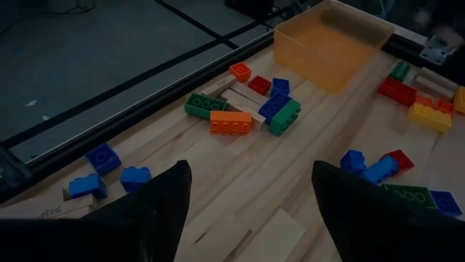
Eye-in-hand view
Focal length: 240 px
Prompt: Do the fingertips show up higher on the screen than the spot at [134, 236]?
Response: Yes.

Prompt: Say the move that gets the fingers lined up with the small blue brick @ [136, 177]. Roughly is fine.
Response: Lining the jaws up with the small blue brick @ [136, 177] requires a translation of 0.13 m to the left and 0.09 m down.

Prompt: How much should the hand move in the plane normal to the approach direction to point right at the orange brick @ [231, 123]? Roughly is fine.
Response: To line the gripper up with the orange brick @ [231, 123] in its own frame, it should move 0.02 m to the left and 0.06 m down.

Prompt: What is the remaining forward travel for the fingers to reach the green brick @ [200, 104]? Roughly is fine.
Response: The fingertips would come level with the green brick @ [200, 104] after a forward move of 0.29 m.

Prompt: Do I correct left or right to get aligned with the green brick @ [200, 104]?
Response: With the gripper as reference, the green brick @ [200, 104] sits to the left.

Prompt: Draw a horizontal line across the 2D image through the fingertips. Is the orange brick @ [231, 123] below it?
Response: No.

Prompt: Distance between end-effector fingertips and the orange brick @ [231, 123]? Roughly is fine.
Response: Distance from the claw tips to the orange brick @ [231, 123] is estimated at 0.26 m.

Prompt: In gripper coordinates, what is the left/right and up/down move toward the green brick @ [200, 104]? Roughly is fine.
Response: To line the gripper up with the green brick @ [200, 104] in its own frame, it should move 0.07 m to the left and 0.03 m down.

